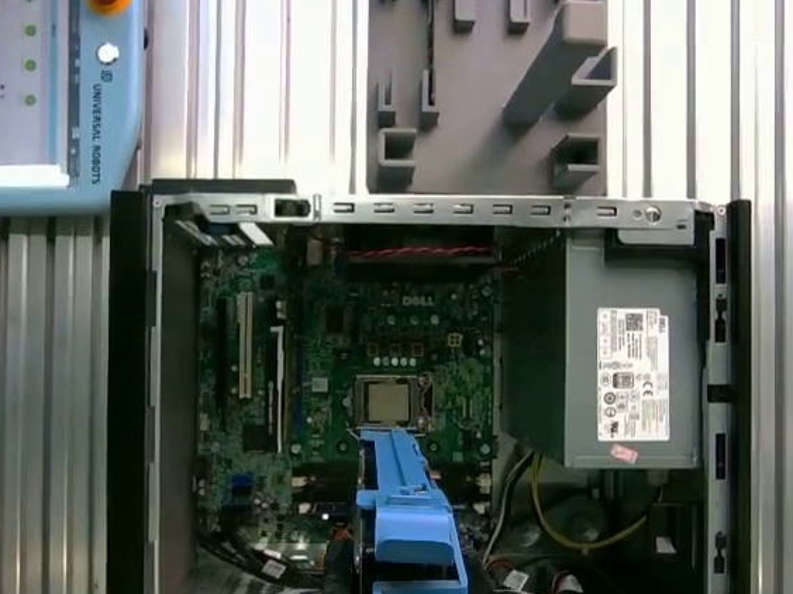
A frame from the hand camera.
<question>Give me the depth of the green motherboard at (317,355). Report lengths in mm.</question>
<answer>The depth is 461 mm.</answer>
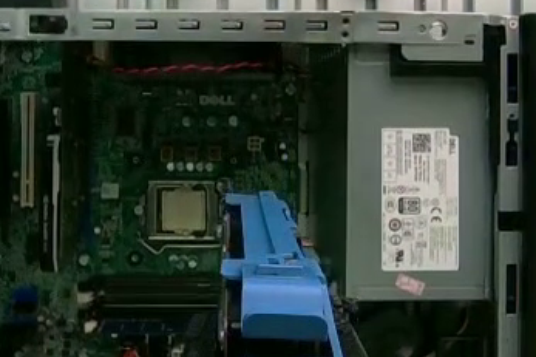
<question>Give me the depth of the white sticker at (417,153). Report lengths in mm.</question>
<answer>The depth is 332 mm.</answer>
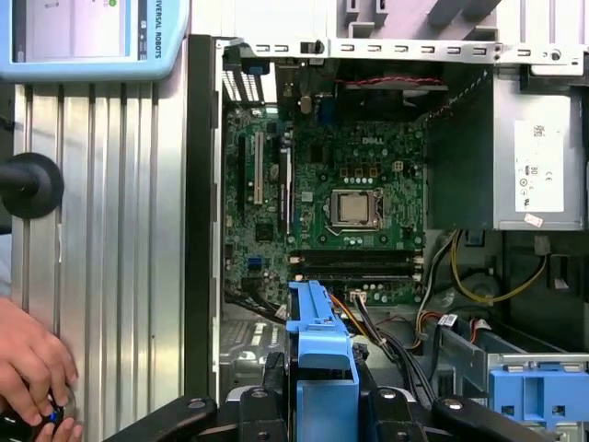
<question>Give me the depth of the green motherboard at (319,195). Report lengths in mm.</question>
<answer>The depth is 447 mm.</answer>
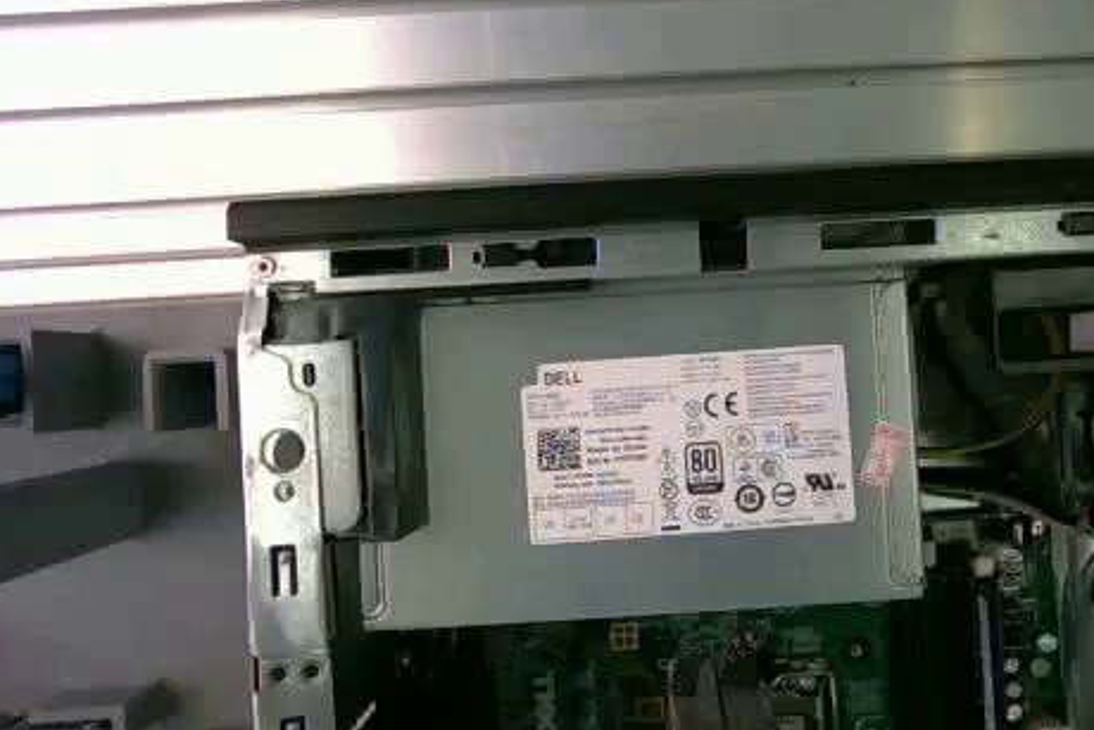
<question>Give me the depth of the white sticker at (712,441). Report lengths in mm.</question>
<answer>The depth is 223 mm.</answer>
